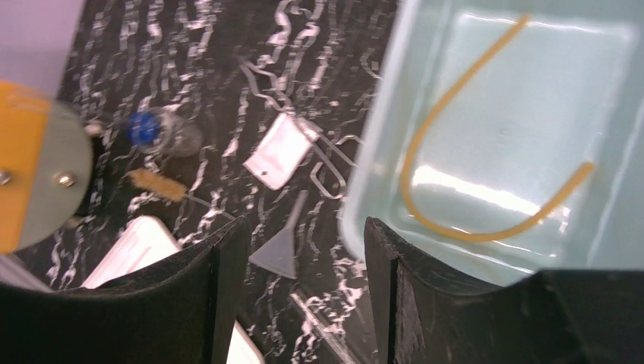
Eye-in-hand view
Q: Scanning the image from left to right, is the tan rubber tube at x=475, y=238 passed before the blue cap at x=143, y=123?
A: no
Q: Compared with panning right, does panning the camera left carry more or less chance of the tan rubber tube at x=475, y=238 blocking the middle of the view?
A: less
